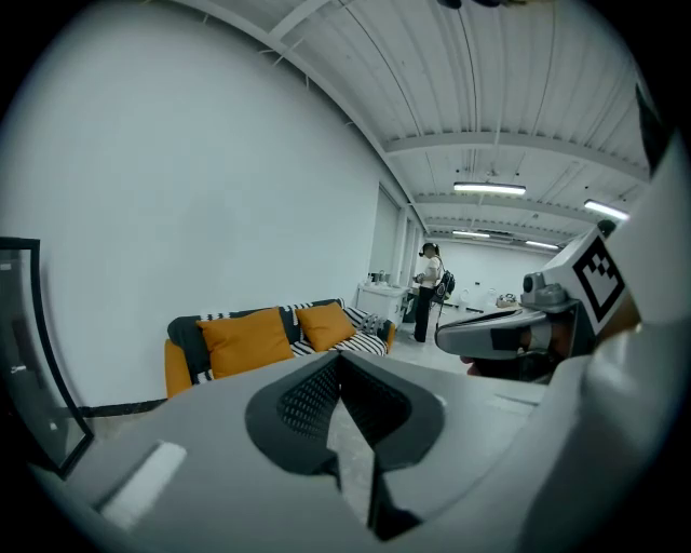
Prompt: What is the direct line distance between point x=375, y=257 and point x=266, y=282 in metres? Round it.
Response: 2.0 m

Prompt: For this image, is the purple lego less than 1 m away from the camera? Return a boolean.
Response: not in this picture

